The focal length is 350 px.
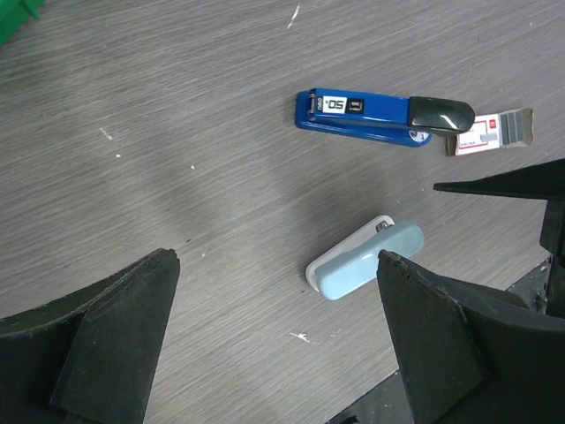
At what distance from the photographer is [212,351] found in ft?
0.987

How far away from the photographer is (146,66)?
26.2 cm

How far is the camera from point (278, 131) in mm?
305

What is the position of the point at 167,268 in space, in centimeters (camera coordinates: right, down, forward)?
(-4.6, 2.2, 13.7)

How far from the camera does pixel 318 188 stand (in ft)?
1.065

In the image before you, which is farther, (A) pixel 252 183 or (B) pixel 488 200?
(B) pixel 488 200

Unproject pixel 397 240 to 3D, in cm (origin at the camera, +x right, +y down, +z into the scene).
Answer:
(9.8, 2.3, 29.8)

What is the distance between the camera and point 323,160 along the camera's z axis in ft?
1.063

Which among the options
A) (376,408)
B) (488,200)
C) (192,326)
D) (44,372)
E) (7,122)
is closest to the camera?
(44,372)

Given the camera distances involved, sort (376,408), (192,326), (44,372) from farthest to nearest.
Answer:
(376,408)
(192,326)
(44,372)

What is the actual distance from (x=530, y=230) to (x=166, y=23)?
0.475 metres

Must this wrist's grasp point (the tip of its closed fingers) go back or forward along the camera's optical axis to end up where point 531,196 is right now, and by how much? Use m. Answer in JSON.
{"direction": "forward", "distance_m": 0.054}

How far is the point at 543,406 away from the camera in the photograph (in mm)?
61

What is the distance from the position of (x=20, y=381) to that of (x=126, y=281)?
4.4 centimetres

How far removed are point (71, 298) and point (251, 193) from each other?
0.216 metres

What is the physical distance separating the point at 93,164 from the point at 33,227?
60mm

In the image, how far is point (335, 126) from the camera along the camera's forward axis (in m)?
0.313

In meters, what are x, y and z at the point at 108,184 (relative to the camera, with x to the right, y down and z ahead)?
(-0.132, -0.022, 0.260)

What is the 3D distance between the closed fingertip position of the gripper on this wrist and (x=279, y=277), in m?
0.174

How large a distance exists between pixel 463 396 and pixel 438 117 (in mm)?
260

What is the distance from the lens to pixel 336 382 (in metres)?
0.352

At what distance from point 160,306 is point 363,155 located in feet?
0.856

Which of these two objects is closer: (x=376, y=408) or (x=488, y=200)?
(x=376, y=408)

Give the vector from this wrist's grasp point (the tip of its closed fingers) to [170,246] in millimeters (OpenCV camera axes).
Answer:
(-88, 8, 131)

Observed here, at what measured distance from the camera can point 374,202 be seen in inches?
13.74

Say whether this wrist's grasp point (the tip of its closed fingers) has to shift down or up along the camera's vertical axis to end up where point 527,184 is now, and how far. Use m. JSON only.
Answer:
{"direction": "up", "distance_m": 0.036}

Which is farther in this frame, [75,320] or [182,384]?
[182,384]
